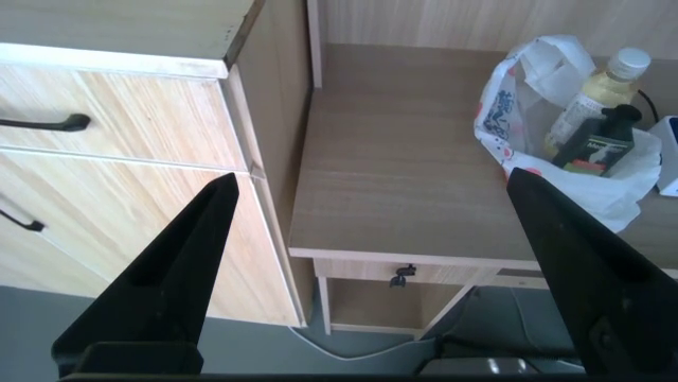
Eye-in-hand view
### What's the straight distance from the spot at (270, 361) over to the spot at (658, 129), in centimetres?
The segment joining the spot at (270, 361) and the spot at (658, 129) has a length of 106.7cm.

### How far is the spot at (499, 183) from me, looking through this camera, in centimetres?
Relative to the camera, the spot at (499, 183) sits at a depth of 54.7cm.

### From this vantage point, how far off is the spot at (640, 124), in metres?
The spot at (640, 124) sits 0.624m from the camera.

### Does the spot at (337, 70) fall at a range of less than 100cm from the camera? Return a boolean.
True

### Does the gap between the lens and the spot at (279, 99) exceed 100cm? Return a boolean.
False

